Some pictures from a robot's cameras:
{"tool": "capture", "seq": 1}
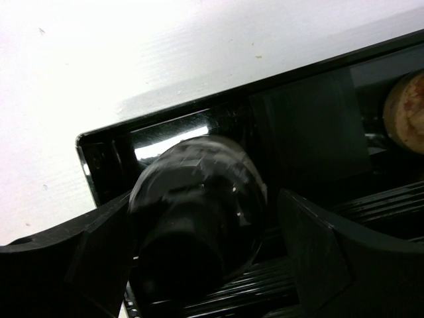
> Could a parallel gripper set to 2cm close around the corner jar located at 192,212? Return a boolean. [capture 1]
False
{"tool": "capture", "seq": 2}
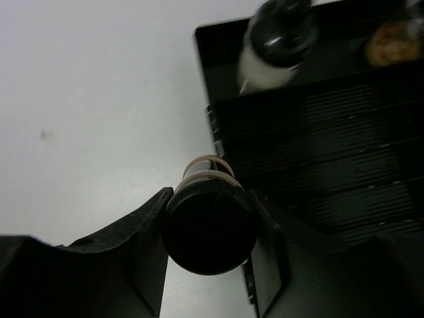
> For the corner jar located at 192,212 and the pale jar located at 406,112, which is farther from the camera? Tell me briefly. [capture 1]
The pale jar is the farther one.
